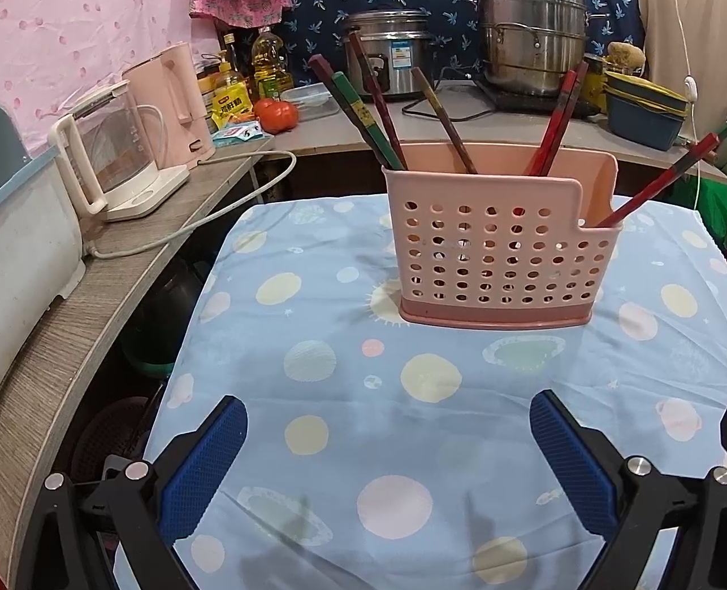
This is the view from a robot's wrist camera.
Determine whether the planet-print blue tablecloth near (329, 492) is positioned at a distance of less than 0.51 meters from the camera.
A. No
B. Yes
B.

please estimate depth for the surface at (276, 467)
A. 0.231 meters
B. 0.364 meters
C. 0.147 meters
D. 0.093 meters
A.

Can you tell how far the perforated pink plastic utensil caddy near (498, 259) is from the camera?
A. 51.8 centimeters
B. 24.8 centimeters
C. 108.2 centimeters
B.

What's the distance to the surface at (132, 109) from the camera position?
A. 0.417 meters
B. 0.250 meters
A.

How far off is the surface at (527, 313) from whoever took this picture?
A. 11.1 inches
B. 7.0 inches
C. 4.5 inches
A.

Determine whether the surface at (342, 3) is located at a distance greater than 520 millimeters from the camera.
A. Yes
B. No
A.

